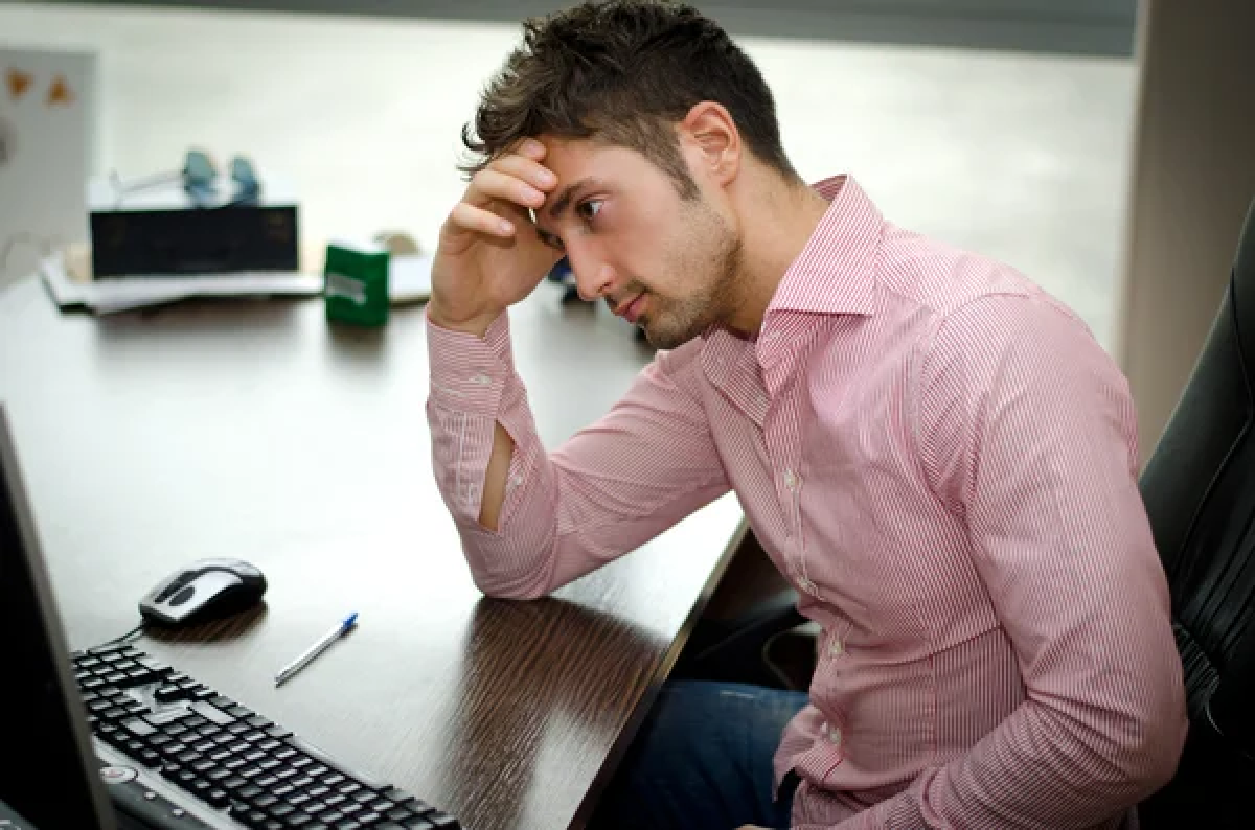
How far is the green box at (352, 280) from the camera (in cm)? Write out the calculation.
Opposite edges: (356, 245), (356, 327)
Real size across the view ~ 11.4 cm
Apparent size = 327 - 245 = 82 px
Focal length ~ 1520 px
Distance = focal length * real size / apparent size = 1520 * 11.4 / 82 = 211.3 cm
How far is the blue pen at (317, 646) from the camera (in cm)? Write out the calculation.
Opposite edges: (275, 684), (359, 617)
Real size across the view ~ 8.9 cm
Apparent size = sqrt((359 - 275)**2 + (684 - 617)**2) = 107 px
Distance = focal length * real size / apparent size = 1520 * 8.9 / 107 = 126.4 cm
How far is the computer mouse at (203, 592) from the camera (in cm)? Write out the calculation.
Opposite edges: (138, 607), (267, 579)
Real size across the view ~ 11.4 cm
Apparent size = sqrt((267 - 138)**2 + (607 - 579)**2) = 132 px
Distance = focal length * real size / apparent size = 1520 * 11.4 / 132 = 131.3 cm
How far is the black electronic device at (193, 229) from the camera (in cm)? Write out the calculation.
Opposite edges: (88, 229), (300, 221)
Real size across the view ~ 30.6 cm
Apparent size = sqrt((300 - 88)**2 + (229 - 221)**2) = 212 px
Distance = focal length * real size / apparent size = 1520 * 30.6 / 212 = 219.4 cm
